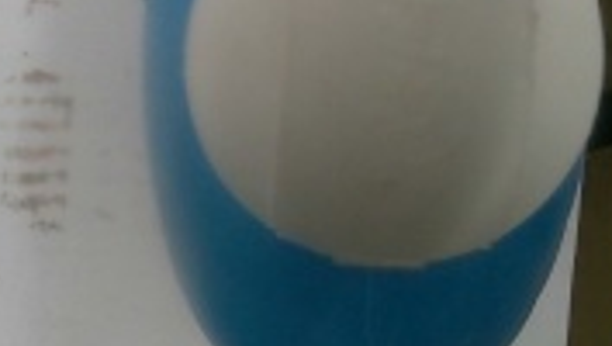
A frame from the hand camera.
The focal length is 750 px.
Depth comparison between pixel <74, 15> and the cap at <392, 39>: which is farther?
pixel <74, 15>

